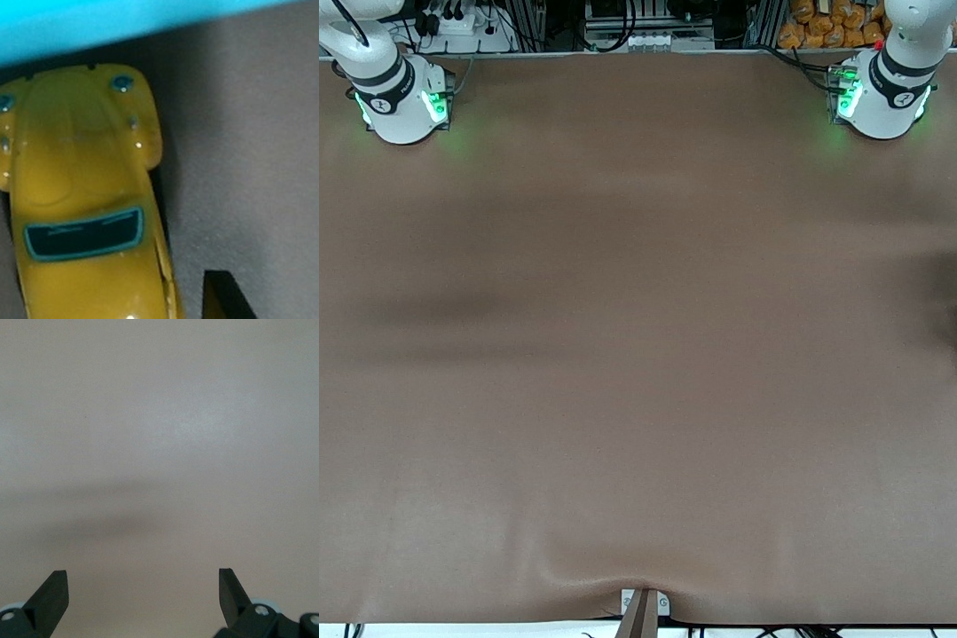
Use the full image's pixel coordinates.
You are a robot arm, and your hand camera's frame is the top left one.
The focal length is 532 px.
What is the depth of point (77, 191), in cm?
14.1
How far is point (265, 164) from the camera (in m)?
0.166
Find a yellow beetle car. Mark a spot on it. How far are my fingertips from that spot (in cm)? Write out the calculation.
Where the fingertips would meet: at (47, 299), depth ≈ 16.4 cm
Yellow beetle car: at (82, 237), depth ≈ 13.9 cm
Forward = object depth − fingertip depth = 13.9 − 16.4 = -2.5 cm
Right of the fingertips ≈ 1.1 cm
Down from the fingertips ≈ -2.6 cm
Straight-line distance = √(forward² + right² + down²) = √((-2.5)² + 1.1² + (-2.6)²) = 3.8 cm
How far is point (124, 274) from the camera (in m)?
0.139
